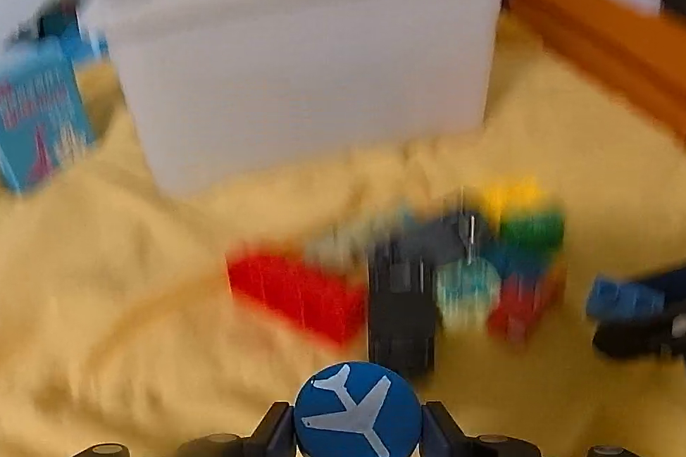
- Once the photo is flipped left to right, which side of the frame holds the light blue card box at pixel <29, 120>, left or right?
(A) right
(B) left
- (A)
- Is the claim 'the light blue card box at pixel <29, 120> is not on the left side of the photo' correct?
(A) yes
(B) no
- (B)
- Discarding the one that sits lower in the picture, which of the black toy car or the white airplane is kept?
(A) the white airplane
(B) the black toy car
- (B)
- With image rows numbered from the top starting at zero, is the row number of the white airplane larger than that of the black toy car?
(A) yes
(B) no
- (A)
- If we want the red block at pixel <297, 293> and the black toy car less likely to touch, which way should the black toy car be nudged sideways in the picture, left or right?
(A) right
(B) left
- (A)
- Suppose we store range-from-camera for the black toy car and the white airplane. Which gets the maximum of the two ranges, the black toy car or the white airplane?
(A) the white airplane
(B) the black toy car
- (B)
